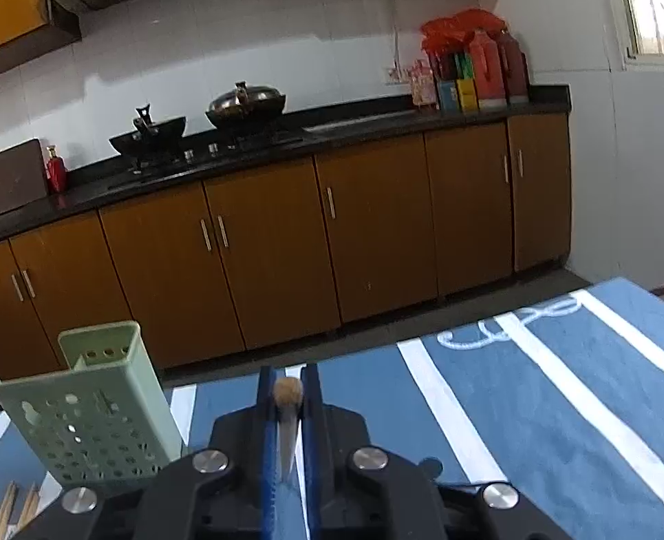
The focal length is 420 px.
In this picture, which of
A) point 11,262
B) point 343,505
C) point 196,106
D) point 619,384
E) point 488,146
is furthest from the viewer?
point 196,106

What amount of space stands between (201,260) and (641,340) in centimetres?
131.0

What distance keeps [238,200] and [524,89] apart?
4.647 ft

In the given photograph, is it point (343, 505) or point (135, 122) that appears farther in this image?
point (135, 122)

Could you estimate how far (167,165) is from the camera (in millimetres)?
1427

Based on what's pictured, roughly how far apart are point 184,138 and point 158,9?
654 mm

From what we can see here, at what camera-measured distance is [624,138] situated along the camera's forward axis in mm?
1319

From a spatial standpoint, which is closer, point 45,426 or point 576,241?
point 45,426

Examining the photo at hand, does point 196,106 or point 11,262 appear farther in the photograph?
point 196,106

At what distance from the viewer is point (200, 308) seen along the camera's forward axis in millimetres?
1475

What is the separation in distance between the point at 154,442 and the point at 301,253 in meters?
1.229

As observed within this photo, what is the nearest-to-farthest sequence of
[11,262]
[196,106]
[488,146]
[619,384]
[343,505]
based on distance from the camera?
[343,505]
[619,384]
[11,262]
[488,146]
[196,106]

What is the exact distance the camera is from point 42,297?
1.291 m

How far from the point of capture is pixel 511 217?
1674 millimetres

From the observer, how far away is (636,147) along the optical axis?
50.30 inches

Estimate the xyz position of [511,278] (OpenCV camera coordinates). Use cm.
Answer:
(85.5, 3.8, 188.5)

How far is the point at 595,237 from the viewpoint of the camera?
5.393 feet

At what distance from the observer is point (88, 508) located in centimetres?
5.9

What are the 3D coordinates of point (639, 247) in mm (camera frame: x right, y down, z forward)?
(1265, -94, 1393)

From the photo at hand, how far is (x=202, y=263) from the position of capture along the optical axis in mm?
1419

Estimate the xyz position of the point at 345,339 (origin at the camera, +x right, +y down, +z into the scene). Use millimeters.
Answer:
(54, 274, 1668)

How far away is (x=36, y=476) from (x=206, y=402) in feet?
0.688

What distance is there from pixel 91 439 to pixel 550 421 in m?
0.391
